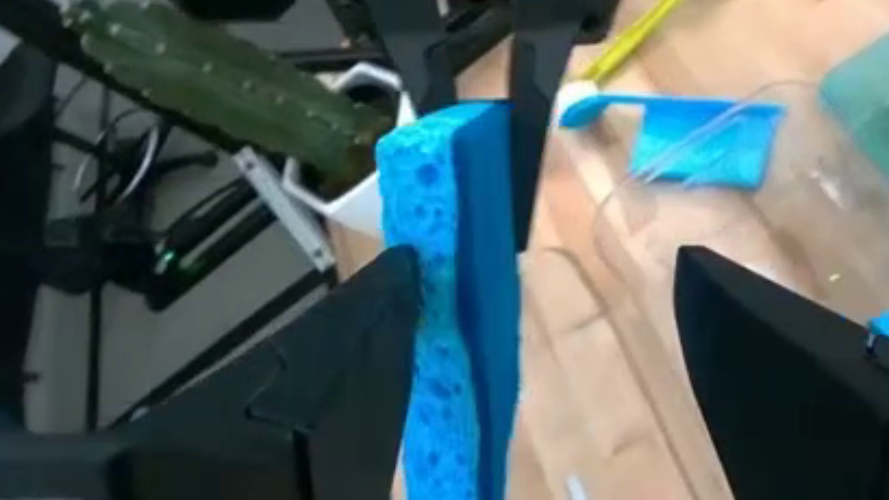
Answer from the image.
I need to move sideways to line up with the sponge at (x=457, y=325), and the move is 1.6 cm to the left.
